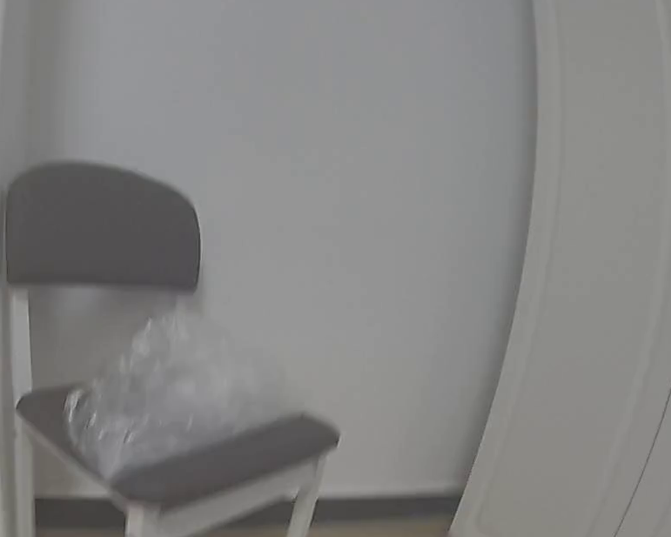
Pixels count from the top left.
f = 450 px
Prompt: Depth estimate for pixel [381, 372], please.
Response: About 45.9 inches.

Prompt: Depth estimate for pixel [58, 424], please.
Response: About 18.5 inches.

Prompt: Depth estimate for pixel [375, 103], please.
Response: About 44.3 inches.

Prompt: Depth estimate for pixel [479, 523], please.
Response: About 40.1 inches.

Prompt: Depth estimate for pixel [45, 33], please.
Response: About 30.8 inches.

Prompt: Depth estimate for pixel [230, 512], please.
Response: About 19.0 inches.

